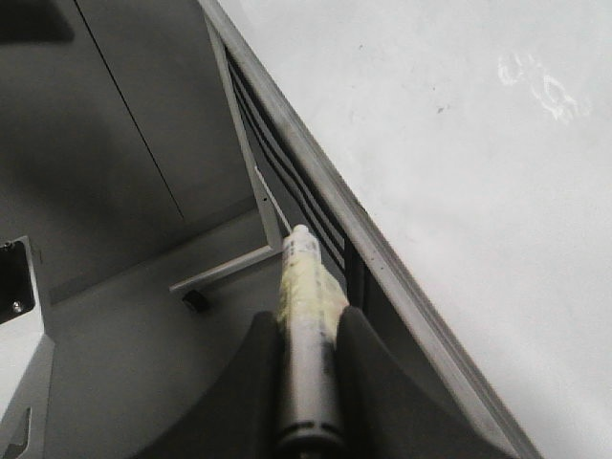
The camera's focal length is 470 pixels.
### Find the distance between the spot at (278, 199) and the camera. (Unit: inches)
About 30.3 inches.

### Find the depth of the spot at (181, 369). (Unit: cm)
About 122.6 centimeters.

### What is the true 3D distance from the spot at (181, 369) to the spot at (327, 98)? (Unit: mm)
About 1071 millimeters.

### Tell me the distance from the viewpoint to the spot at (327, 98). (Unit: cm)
About 33.2 centimeters.

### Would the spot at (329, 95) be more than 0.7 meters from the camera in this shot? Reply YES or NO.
NO.

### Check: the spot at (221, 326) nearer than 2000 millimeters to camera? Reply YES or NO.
YES.

